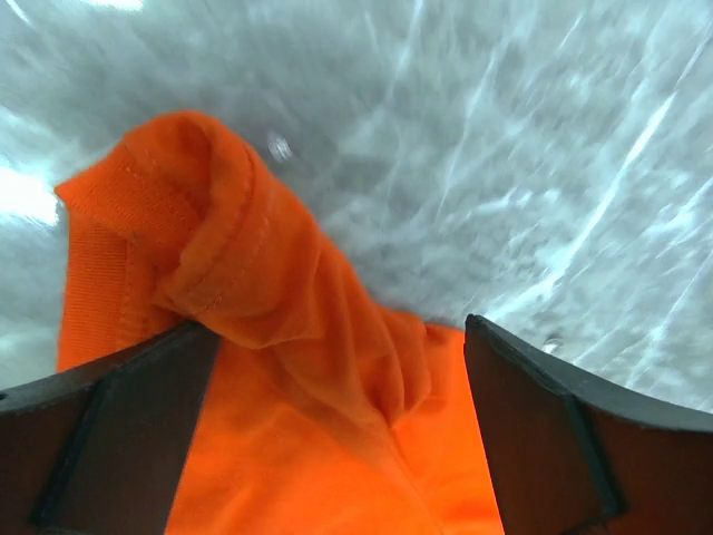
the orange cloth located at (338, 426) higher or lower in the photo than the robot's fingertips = lower
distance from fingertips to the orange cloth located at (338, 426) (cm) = 5.4
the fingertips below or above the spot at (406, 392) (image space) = above
